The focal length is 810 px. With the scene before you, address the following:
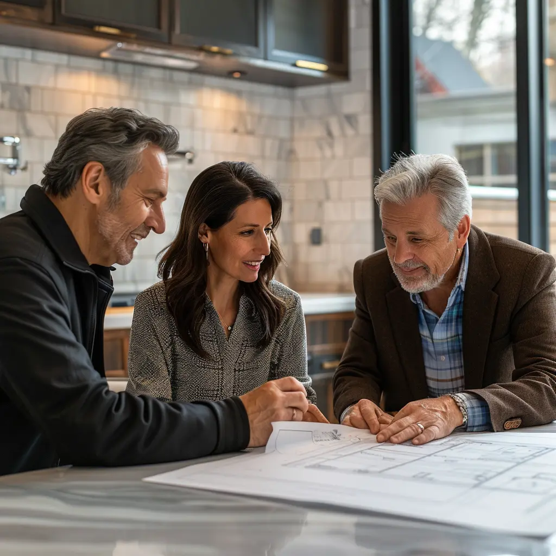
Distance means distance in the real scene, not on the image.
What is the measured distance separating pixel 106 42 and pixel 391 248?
7.16ft

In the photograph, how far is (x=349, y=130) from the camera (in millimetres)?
4836

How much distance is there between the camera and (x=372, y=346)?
2277 mm

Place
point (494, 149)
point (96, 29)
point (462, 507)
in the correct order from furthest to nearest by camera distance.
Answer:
point (494, 149), point (96, 29), point (462, 507)

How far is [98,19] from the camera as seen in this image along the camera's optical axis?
3.69m

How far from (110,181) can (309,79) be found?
3.32 m

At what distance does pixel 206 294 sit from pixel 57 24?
2.00 m

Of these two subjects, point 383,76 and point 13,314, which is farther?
point 383,76

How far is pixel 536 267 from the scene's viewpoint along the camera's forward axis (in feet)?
6.82

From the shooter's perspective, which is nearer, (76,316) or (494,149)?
(76,316)

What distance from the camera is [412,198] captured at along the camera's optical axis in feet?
6.90

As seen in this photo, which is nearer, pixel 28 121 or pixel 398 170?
pixel 398 170

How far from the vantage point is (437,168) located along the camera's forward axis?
2.12 m

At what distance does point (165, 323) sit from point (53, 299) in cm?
66

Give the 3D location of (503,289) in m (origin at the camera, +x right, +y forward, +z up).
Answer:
(0.58, 2.10, -0.03)

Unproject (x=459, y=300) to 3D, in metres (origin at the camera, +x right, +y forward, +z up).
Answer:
(0.49, 2.18, -0.06)

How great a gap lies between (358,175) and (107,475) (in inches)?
145

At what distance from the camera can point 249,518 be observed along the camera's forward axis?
3.57ft

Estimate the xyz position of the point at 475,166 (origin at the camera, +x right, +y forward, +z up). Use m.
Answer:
(1.14, 4.67, 0.65)

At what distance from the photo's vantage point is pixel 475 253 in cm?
218

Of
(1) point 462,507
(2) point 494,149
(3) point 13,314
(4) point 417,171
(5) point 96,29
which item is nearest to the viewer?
(1) point 462,507

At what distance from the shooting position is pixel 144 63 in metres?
4.19

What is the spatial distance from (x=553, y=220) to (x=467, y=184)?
7.54ft
